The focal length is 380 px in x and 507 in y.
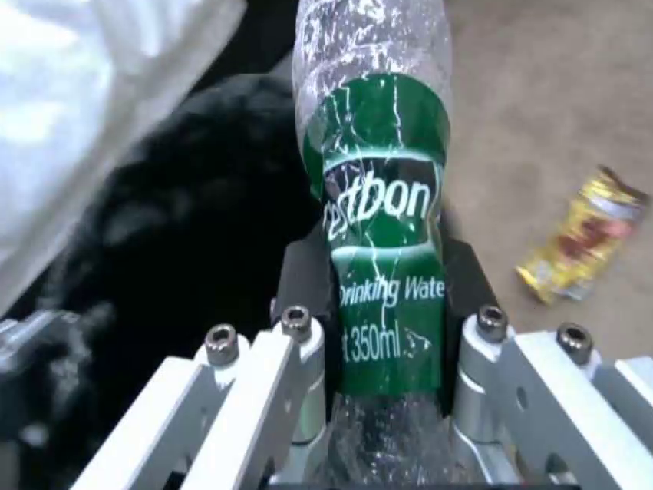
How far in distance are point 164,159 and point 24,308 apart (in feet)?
1.245

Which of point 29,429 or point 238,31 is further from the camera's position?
point 238,31

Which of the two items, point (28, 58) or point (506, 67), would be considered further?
point (506, 67)

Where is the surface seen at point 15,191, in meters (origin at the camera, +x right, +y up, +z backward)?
(-0.357, 0.046, -0.438)

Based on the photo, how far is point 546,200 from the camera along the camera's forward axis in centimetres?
59.8

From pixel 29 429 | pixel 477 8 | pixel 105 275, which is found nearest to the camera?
pixel 29 429

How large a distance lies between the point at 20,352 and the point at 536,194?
0.667 metres

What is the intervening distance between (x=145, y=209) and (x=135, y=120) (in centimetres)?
32.0

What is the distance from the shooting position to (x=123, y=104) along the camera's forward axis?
1.661 ft

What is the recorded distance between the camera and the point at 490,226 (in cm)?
61.3

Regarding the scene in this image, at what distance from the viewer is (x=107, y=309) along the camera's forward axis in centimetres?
24.6

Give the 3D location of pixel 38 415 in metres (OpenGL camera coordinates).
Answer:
(-0.154, -0.069, -0.205)

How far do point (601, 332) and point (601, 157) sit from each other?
25.7 centimetres

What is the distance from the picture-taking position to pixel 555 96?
712 millimetres

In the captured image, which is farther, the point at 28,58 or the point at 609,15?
the point at 609,15

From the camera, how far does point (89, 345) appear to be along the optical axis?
231mm

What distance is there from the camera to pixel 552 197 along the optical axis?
0.598 m

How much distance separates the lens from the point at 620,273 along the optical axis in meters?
0.497

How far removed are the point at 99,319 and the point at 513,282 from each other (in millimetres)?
525

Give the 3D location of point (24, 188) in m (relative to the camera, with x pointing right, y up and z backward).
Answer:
(-0.352, 0.049, -0.444)

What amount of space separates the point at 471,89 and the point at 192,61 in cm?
58.0

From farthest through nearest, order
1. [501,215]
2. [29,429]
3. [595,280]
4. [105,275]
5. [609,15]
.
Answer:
[609,15], [501,215], [595,280], [105,275], [29,429]

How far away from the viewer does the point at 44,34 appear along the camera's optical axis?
0.432 meters
